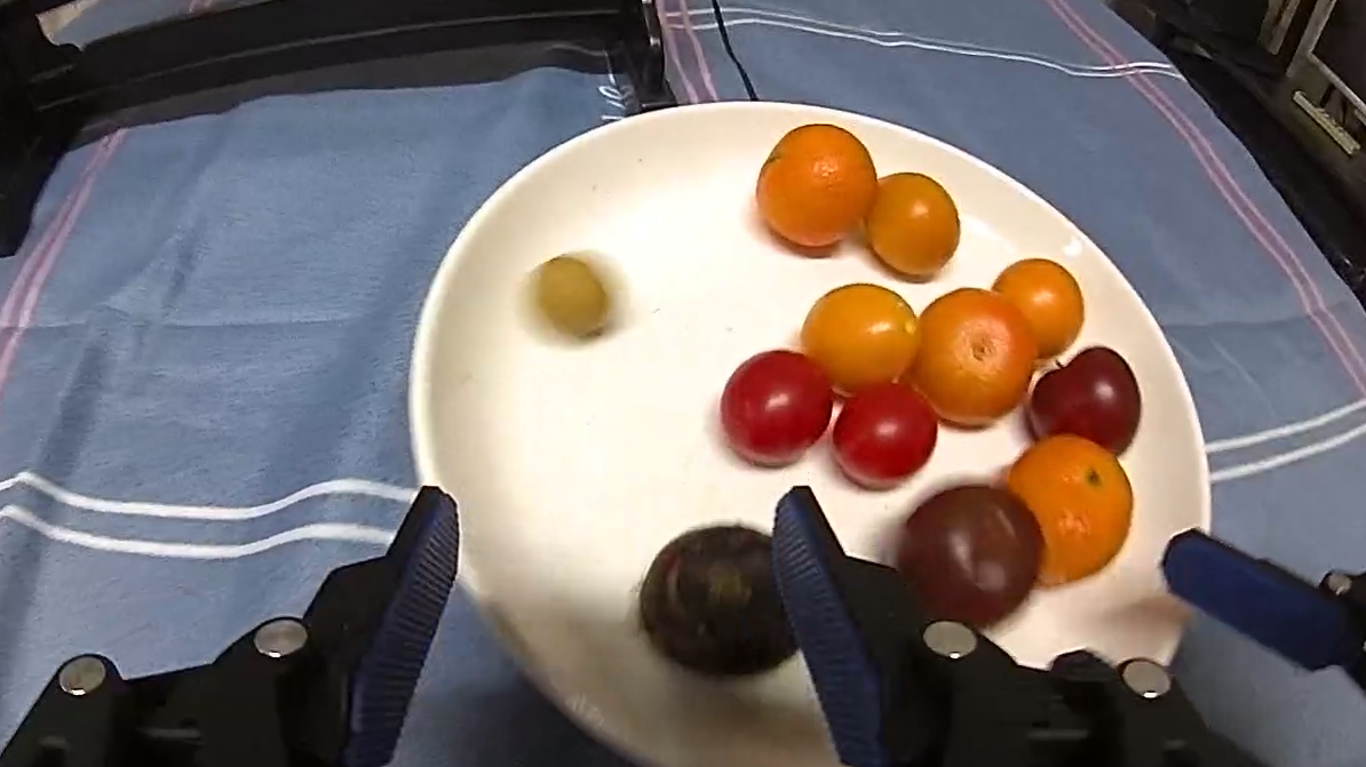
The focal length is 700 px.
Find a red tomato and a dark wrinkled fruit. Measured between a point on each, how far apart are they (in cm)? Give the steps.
Red tomato: at (779, 399), depth ≈ 18.3 cm
Dark wrinkled fruit: at (709, 601), depth ≈ 14.9 cm
Offset in the image plane ≈ 4.8 cm
Depth offset = 18.3 − 14.9 = 3.4 cm
Straight-line distance = √(offset in the image plane² + depth offset²) = √(4.8² + 3.4²) = 5.9 cm
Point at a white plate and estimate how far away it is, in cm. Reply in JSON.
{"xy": [576, 456], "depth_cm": 19.7}
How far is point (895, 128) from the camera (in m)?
0.267
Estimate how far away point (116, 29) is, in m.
0.384
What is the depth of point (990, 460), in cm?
20.1
